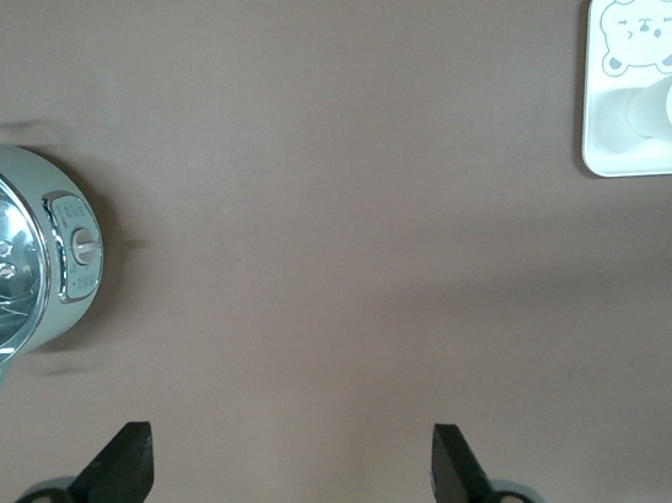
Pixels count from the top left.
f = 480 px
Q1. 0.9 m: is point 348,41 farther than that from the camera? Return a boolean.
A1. False

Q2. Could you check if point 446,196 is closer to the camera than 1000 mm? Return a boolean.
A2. True

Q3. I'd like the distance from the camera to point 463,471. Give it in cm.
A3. Close to 11.8 cm.

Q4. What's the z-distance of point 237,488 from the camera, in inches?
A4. It's about 25.5 in away.

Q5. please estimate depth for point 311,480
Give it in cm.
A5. I'd estimate 64.7 cm.

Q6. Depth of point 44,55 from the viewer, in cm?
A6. Maybe 56.2 cm.

